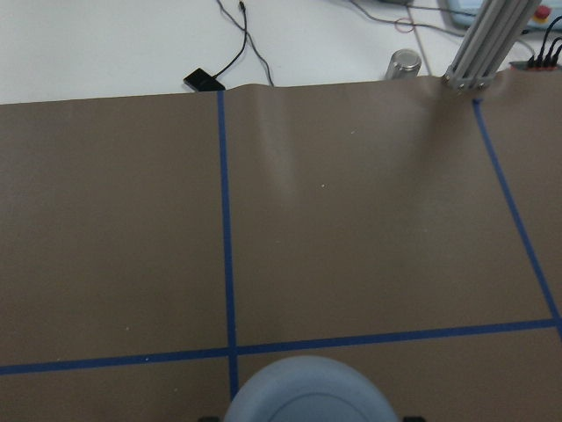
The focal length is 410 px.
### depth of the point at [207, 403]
Roughly 46.0 cm

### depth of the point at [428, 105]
Roughly 63.0 cm

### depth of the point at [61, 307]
Roughly 50.3 cm

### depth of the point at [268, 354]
Roughly 48.1 cm

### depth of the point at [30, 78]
Roughly 65.9 cm

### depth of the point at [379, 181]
Roughly 57.5 cm

